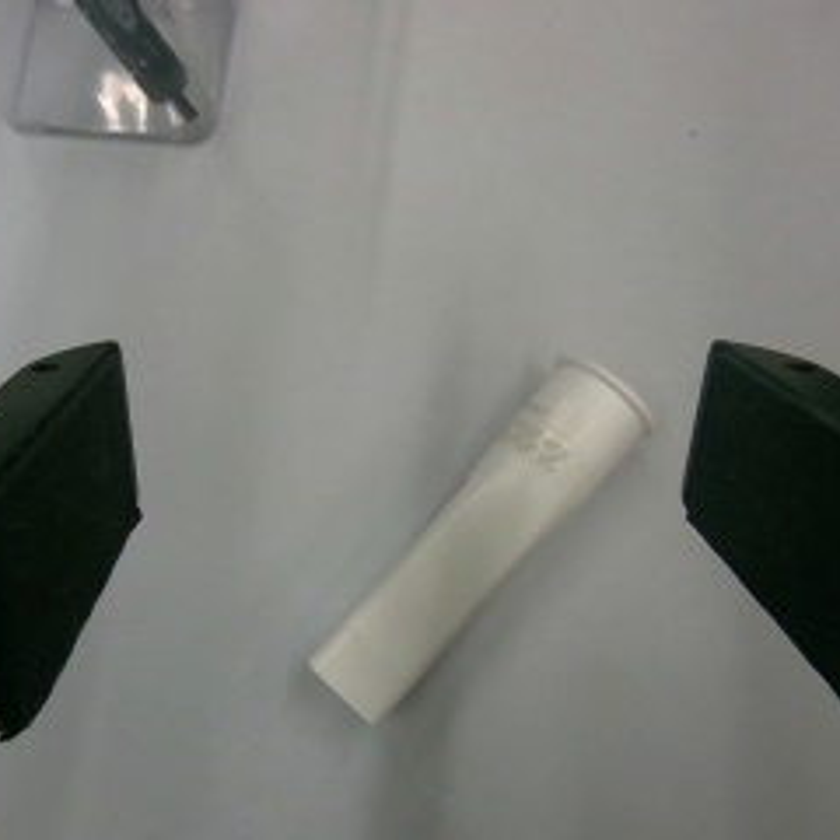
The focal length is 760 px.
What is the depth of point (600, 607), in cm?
17.7
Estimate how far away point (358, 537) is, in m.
0.184
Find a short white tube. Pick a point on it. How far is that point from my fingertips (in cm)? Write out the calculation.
Where the fingertips would meet: at (424, 433), depth ≈ 11.2 cm
Short white tube: at (481, 533), depth ≈ 16.1 cm
Ahead = object depth − fingertip depth = 16.1 − 11.2 = 4.9 cm
Right of the fingertips ≈ 1.6 cm
Down from the fingertips ≈ 2.2 cm
Straight-line distance = √(ahead² + right² + down²) = √(4.9² + 1.6² + 2.2²) = 5.6 cm
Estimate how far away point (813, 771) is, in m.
0.167
